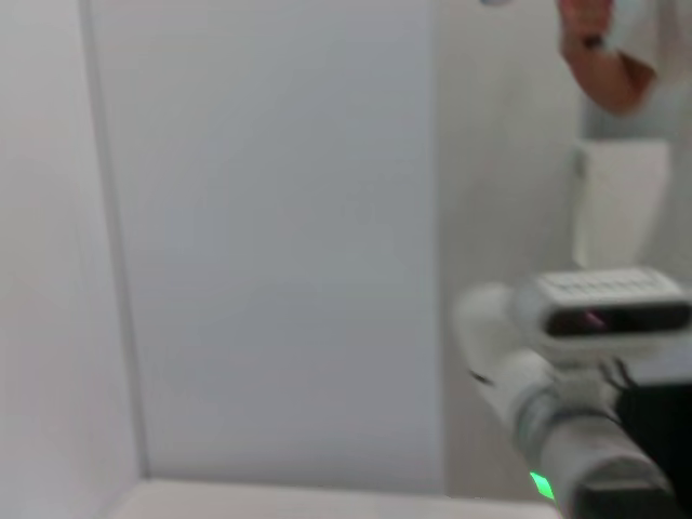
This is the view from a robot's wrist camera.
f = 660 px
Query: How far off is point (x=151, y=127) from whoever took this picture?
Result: 778 mm
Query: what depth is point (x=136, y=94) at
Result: 771 mm
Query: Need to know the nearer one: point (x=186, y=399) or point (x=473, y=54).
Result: point (x=186, y=399)
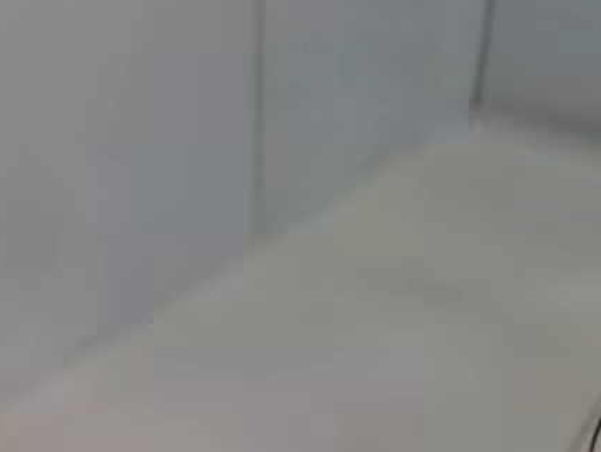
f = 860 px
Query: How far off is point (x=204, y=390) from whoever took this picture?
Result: 547 mm
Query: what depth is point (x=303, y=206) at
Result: 723 mm
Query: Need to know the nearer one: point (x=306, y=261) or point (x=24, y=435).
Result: point (x=24, y=435)
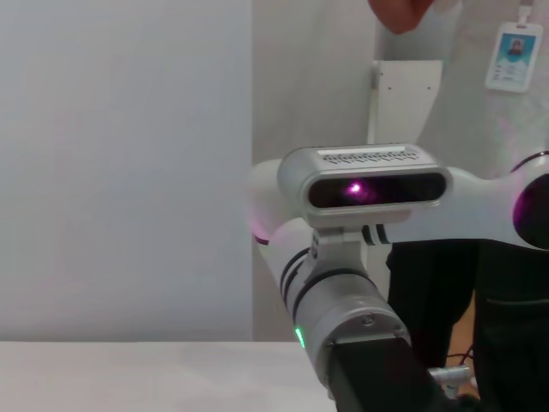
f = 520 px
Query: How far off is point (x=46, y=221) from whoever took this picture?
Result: 727 mm
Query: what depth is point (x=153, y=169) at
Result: 721 mm
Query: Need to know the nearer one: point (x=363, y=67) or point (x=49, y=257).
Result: point (x=49, y=257)
